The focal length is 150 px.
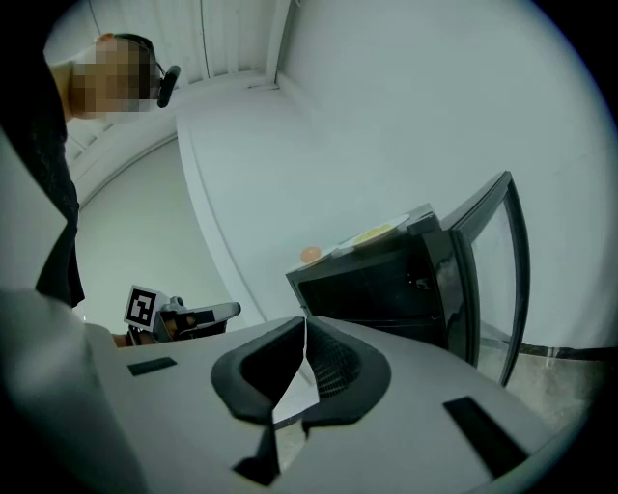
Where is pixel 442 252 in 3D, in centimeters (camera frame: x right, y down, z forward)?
(13.8, 0.7, 11.9)

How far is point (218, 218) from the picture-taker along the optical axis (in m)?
0.750

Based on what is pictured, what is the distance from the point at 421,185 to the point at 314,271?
70.6 centimetres

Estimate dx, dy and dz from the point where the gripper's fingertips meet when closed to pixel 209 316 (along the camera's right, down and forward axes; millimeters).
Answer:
(-159, 66, 94)

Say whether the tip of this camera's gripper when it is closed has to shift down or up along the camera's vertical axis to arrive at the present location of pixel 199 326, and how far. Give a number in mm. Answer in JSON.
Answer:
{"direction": "down", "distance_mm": 81}

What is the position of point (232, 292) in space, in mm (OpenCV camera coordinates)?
(-414, 255, 716)

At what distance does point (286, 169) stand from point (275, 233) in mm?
430

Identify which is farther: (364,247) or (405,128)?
(405,128)

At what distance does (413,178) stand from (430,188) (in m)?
0.097

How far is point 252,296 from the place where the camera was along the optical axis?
29.13 inches

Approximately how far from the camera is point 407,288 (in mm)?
243

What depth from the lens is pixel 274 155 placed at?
2.869 feet

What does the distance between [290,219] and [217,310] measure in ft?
2.243

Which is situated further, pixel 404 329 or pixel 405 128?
pixel 405 128

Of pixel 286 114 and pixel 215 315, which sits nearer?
pixel 215 315

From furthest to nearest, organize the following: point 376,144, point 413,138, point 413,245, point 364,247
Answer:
point 376,144 > point 413,138 > point 364,247 > point 413,245

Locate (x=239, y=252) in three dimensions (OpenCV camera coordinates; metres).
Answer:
(-0.378, 0.037, 0.756)

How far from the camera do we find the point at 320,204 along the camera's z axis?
890 millimetres

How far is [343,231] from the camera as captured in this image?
89.9cm

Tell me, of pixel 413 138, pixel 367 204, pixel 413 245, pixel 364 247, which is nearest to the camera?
pixel 413 245

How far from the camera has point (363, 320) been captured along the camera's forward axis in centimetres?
32.2

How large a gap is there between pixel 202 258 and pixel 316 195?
2.703ft

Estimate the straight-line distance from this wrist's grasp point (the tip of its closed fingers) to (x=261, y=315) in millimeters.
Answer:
754

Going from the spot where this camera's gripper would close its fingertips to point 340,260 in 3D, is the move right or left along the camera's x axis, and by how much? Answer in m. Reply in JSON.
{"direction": "right", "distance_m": 0.067}

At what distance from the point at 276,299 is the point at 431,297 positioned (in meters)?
0.718

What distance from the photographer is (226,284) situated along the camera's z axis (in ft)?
2.343

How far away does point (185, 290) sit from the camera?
747 mm
